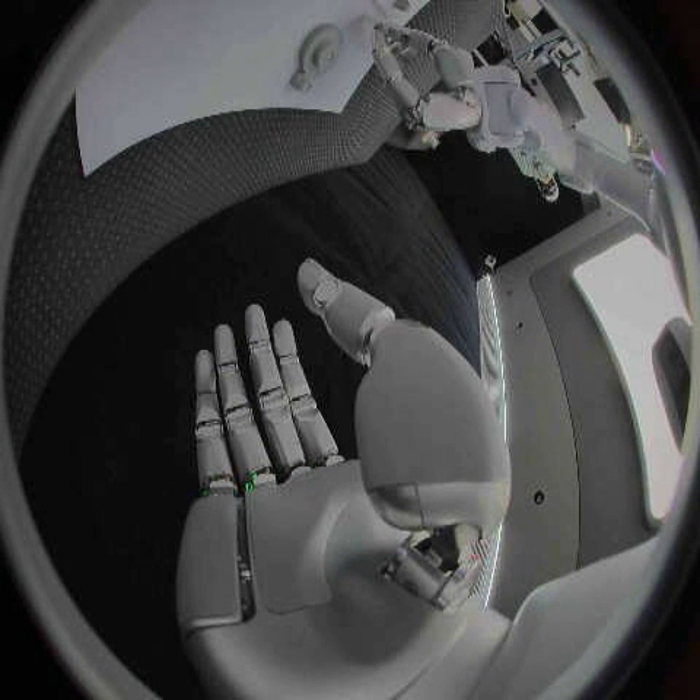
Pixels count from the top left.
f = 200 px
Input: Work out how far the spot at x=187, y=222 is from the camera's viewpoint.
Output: 19.1 centimetres.
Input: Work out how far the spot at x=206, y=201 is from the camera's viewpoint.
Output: 19.8 centimetres.
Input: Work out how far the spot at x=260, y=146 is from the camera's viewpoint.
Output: 20.6 centimetres.
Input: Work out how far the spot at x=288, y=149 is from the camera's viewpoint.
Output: 26.2 centimetres.
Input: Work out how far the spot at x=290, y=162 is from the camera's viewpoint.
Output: 30.1 centimetres.
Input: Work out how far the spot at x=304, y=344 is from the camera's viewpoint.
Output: 62.8 centimetres.
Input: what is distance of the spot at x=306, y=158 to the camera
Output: 32.9 centimetres.
